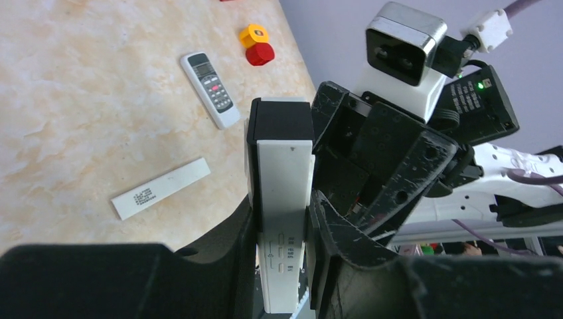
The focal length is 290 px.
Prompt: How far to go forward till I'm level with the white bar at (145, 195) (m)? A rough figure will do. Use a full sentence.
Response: Projected onto the approach axis, the distance from the fingertips to the white bar at (145, 195) comes to 0.12 m.

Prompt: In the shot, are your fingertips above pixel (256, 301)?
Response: Yes.

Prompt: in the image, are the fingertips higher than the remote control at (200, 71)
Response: No.

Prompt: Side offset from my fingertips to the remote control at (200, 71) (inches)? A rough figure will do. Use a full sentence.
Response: Taken left-right from the claw, the remote control at (200, 71) is located 6 in left.

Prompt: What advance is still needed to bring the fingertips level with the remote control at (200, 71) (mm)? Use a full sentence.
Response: Only counting the approach direction, the remote control at (200, 71) is forward of the fingertip plane by 335 mm.

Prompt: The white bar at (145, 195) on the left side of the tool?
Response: yes

